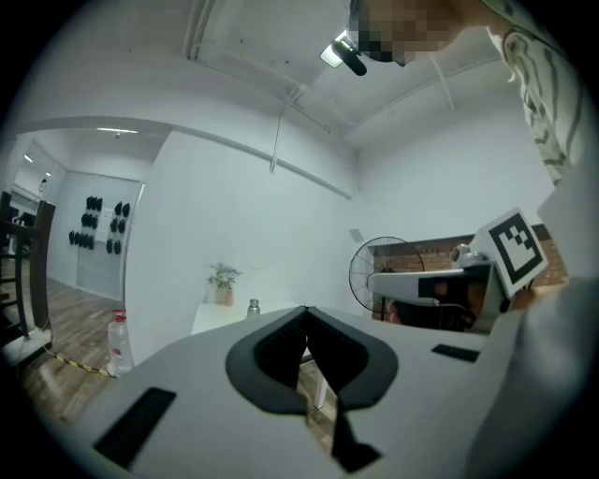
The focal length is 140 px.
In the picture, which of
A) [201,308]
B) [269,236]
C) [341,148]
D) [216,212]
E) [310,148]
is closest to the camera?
[201,308]

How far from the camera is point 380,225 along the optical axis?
172.5 cm

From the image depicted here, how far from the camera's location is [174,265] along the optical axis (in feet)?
2.649

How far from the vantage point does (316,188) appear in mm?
1673

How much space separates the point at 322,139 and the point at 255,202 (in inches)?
56.30

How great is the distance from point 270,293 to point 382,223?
159.4cm

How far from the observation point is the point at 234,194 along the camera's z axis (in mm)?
1119

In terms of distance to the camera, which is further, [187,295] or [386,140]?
[386,140]

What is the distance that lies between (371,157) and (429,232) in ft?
4.869

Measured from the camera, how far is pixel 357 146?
213.9 cm

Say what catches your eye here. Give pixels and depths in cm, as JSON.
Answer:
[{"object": "bottle", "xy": [254, 308], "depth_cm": 71.5}]

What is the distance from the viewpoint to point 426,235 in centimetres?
124.3

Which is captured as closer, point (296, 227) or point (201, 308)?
point (201, 308)

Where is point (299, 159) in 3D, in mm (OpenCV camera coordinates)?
(-12, -913, 1503)

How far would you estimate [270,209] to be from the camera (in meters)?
1.294

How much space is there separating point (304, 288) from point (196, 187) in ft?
4.438

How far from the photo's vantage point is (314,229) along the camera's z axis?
1.560 metres

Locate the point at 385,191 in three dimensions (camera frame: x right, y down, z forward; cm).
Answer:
(115.9, -65.3, 172.8)
